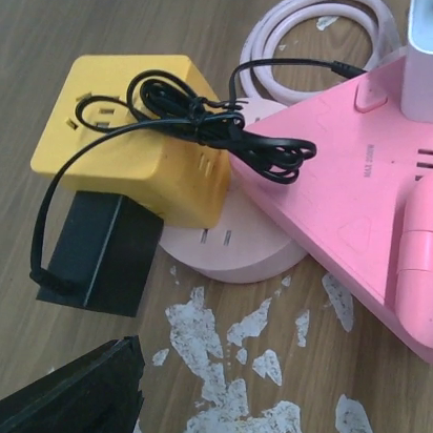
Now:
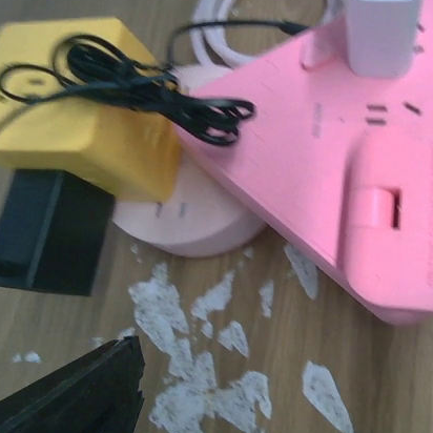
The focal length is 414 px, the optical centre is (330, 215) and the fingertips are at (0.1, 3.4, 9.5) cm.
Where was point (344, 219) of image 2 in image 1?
[395, 259]
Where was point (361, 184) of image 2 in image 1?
[414, 227]
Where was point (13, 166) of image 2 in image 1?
[76, 188]
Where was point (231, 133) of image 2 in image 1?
[291, 172]
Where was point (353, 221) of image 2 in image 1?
[406, 263]
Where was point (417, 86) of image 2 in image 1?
out of view
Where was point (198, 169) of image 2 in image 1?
[245, 199]
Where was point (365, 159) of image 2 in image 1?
[419, 203]
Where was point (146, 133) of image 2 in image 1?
[201, 163]
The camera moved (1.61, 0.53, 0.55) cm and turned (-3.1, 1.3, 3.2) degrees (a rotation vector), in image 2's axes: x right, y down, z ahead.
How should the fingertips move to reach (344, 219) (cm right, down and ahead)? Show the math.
Match in image 1: (395, 259)
Lens distortion: small
Corrected for the turn = (395, 259) rotated by (3.1, -1.3, -3.2) degrees = (387, 233)
Parallax in x = 387 − 344 = 43 px
Pixels from centre = 387 − 330 = 57 px
Depth = (focal length × move right − pixels from centre × move ahead) ÷ parallax = (414 × 1.61 − 57 × 0.55) ÷ 43 = (666.54 − 31.35) ÷ 43 = 635.19 ÷ 43 = 14.8 cm
Right of the camera = (x − centre x) × depth ÷ focal length = (344 − 330) × 14.8 ÷ 414 = 0.5 cm
Down from the camera = (y − centre y) × depth ÷ focal length = (219 − 215) × 14.8 ÷ 414 = 0.1 cm
Offset = (right, down, depth) − fingertips = (0.5, 0.1, 14.8) − (0.1, 3.4, 9.5) = (0.4, -3.3, 5.3) cm
Would the fingertips close on that exact spot? no
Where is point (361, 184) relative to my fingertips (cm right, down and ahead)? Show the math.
Match in image 1: (414, 227)
Lens distortion: small
Corrected for the turn = (414, 227) rotated by (3.1, -1.3, -3.2) degrees = (404, 200)
Parallax in x = 404 − 361 = 43 px
Pixels from centre = 404 − 330 = 74 px
Depth = (focal length × move right − pixels from centre × move ahead) ÷ parallax = (414 × 1.61 − 74 × 0.55) ÷ 43 = (666.54 − 40.7) ÷ 43 = 625.84 ÷ 43 = 14.6 cm
Right of the camera = (x − centre x) × depth ÷ focal length = (361 − 330) × 14.6 ÷ 414 = 1.1 cm
Down from the camera = (y − centre y) × depth ÷ focal length = (184 − 215) × 14.6 ÷ 414 = -1.1 cm
Offset = (right, down, depth) − fingertips = (1.1, -1.1, 14.6) − (0.1, 3.4, 9.5) = (1.0, -4.5, 5.1) cm
Would the fingertips close on that exact spot? no
